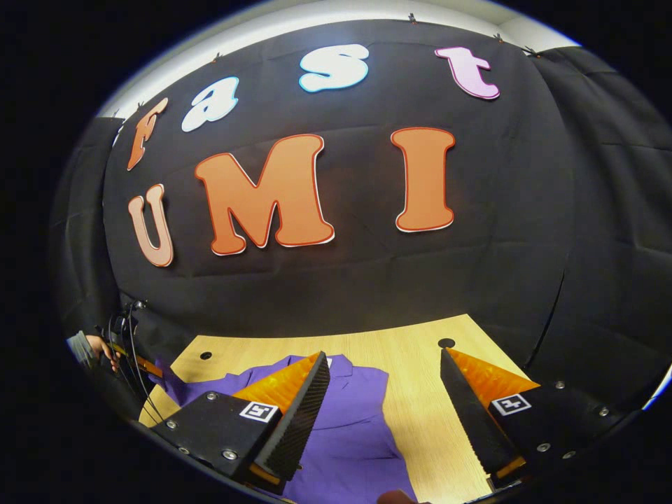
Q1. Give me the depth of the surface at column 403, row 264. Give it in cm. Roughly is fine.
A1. Approx. 60 cm

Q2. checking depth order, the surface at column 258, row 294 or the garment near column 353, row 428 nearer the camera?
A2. The garment near column 353, row 428

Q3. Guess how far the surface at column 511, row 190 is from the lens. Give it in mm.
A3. Approx. 474 mm

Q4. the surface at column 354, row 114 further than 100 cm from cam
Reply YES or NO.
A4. NO

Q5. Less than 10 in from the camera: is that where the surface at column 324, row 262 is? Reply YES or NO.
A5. NO

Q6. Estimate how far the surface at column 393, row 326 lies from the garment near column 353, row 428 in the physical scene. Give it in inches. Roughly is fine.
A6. Approx. 18 in

